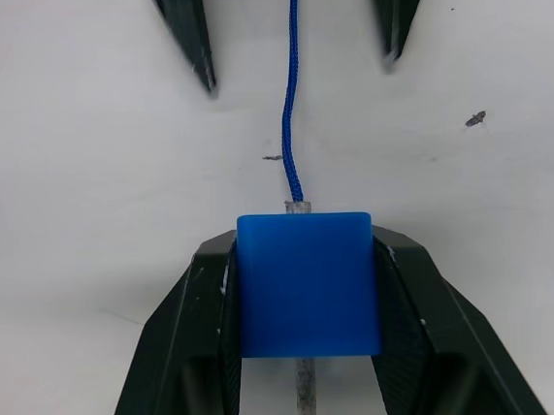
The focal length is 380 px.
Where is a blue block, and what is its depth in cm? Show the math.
Position in the image: (307, 284)
Endpoints: (306, 213), (310, 355)
Size in pixels = √((310 - 306)² + (355 - 213)²) = 142 px
Physical size ≈ 2.9 cm
Depth = focal length × physical size / size in pixels = 380 × 2.9 / 142 = 7.8 cm
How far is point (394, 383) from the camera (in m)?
0.07
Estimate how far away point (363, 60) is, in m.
0.11
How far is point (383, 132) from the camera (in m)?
0.11
